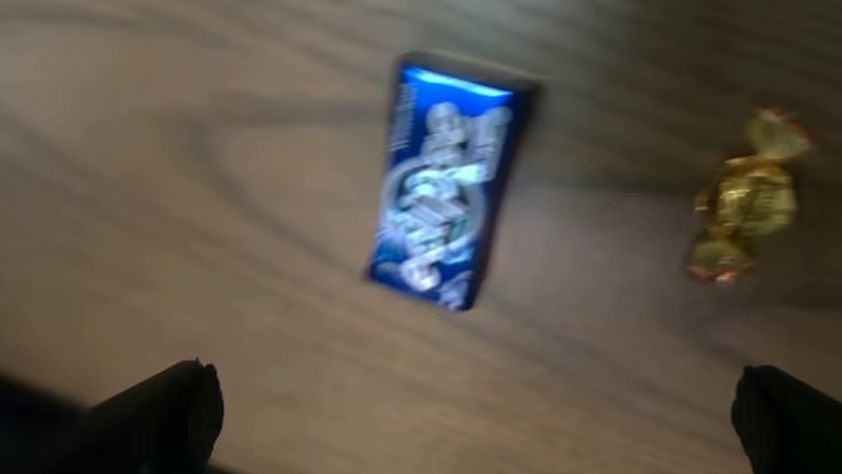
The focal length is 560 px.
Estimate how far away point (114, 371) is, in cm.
25.5
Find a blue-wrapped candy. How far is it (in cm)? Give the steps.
Location: (444, 200)
Opposite edges: (402, 291), (474, 63)
Apparent size = √((474 - 402)² + (291 - 63)²) = 239 px
True size ≈ 7.9 cm
Depth = focal length · true size / apparent size = 560 · 7.9 / 239 = 18.5 cm
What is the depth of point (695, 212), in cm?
17.3
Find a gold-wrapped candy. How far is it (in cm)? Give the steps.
Location: (742, 209)
Opposite edges: (697, 279), (800, 126)
Apparent size = √((800 - 697)² + (279 - 126)²) = 184 px
True size ≈ 5.6 cm
Depth = focal length · true size / apparent size = 560 · 5.6 / 184 = 17.0 cm
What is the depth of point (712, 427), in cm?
19.7
